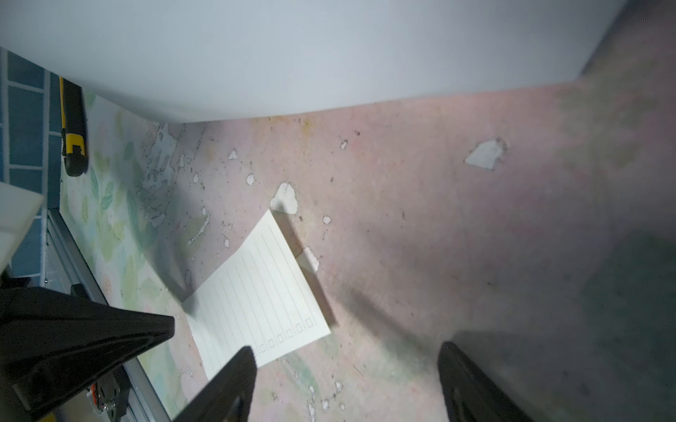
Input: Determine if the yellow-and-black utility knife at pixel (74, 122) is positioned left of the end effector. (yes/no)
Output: Yes
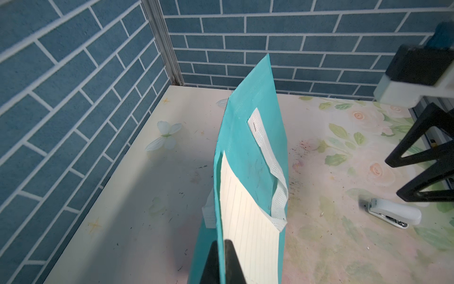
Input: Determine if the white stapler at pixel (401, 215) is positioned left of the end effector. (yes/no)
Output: No
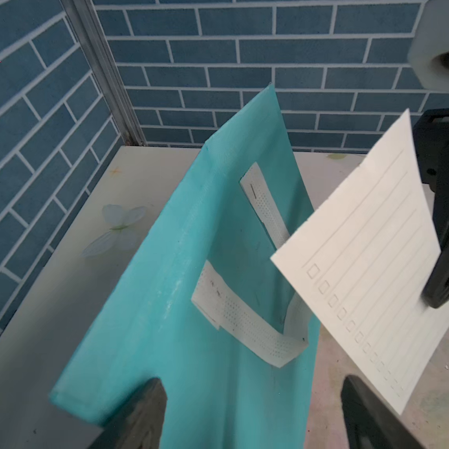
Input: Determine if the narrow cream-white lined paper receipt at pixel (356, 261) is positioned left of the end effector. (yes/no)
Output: No
